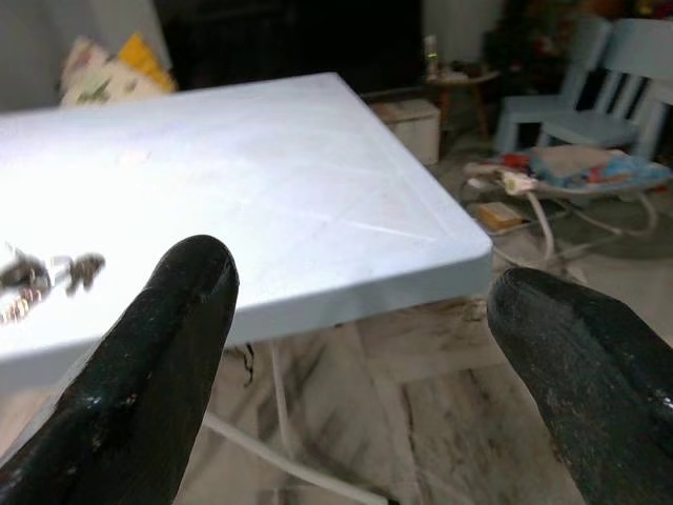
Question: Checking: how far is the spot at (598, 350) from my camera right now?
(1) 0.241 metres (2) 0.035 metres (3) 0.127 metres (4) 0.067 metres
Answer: (4)

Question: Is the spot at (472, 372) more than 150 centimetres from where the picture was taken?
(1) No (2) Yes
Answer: (1)

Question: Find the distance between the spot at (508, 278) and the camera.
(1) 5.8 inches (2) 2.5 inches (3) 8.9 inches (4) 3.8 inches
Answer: (4)

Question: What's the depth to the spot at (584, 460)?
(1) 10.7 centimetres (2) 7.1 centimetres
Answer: (2)

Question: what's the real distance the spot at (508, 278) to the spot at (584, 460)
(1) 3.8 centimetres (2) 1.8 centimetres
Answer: (1)

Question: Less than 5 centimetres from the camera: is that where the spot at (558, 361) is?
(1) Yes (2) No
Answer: (2)

